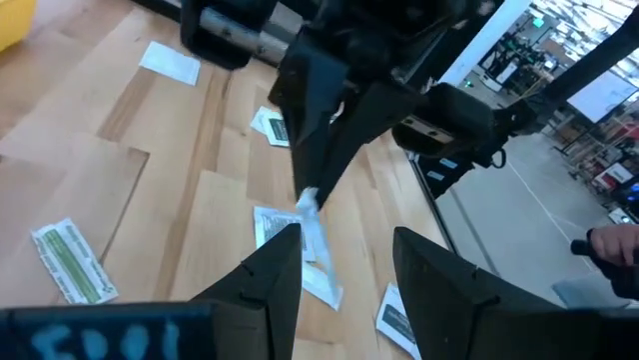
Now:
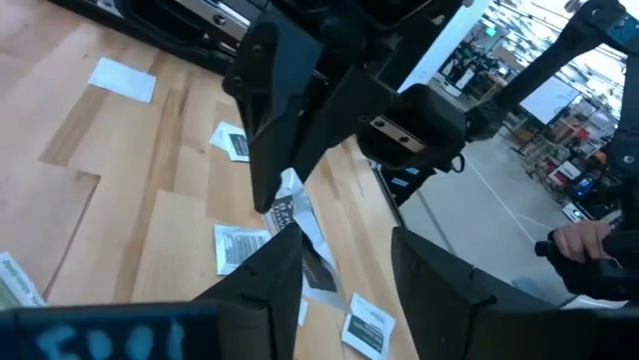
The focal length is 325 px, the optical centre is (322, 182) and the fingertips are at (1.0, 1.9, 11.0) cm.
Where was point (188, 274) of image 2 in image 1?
[228, 251]
